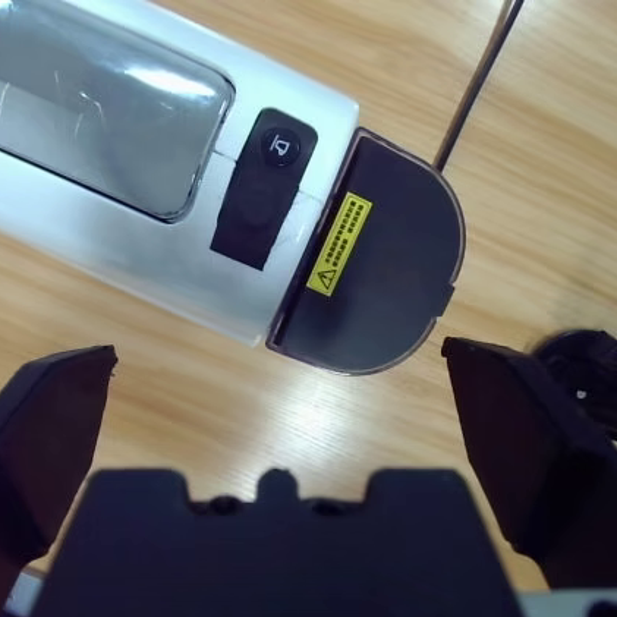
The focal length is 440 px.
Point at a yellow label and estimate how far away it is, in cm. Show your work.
Location: (339, 244)
Endpoints: (318, 292), (360, 197)
Size in the image = √((360 − 318)² + (292 − 197)²) = 104 px
Physical size ≈ 4.6 cm
Depth = focal length × physical size / size in the image = 440 × 4.6 / 104 = 19.5 cm
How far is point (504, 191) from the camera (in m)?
0.361
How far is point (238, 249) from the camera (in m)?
0.148
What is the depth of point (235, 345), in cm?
36.7
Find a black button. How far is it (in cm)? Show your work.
Location: (280, 145)
Endpoints: (261, 147), (299, 147)
Size in the image = 299 − 261 = 38 px
Physical size ≈ 1.2 cm
Depth = focal length × physical size / size in the image = 440 × 1.2 / 38 = 13.9 cm
